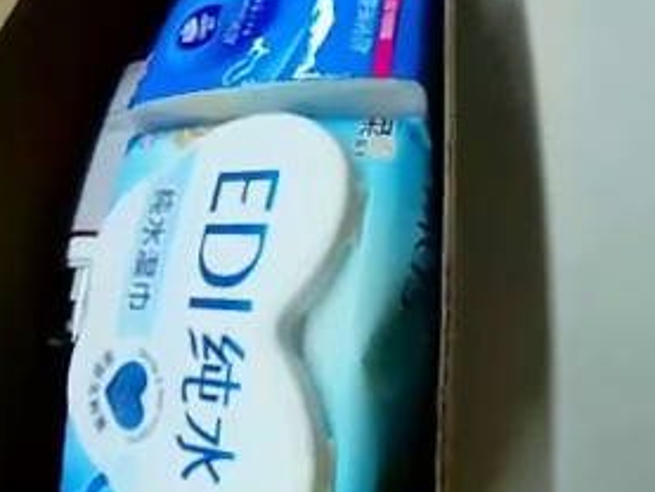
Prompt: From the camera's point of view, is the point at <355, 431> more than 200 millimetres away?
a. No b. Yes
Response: a

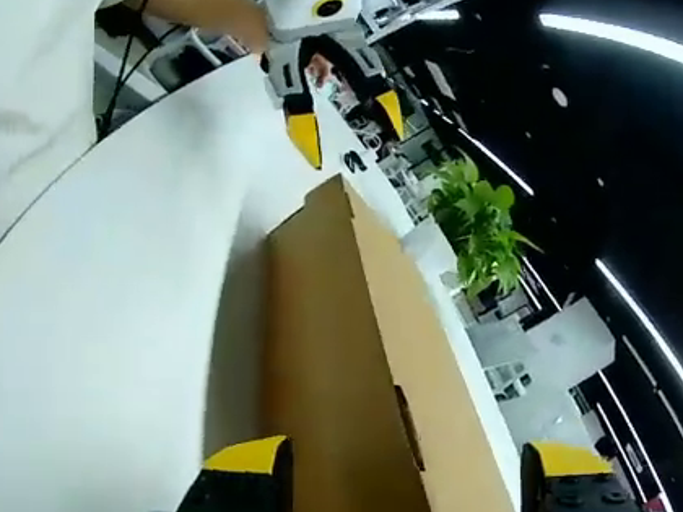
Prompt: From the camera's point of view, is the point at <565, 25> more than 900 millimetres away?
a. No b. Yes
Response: b

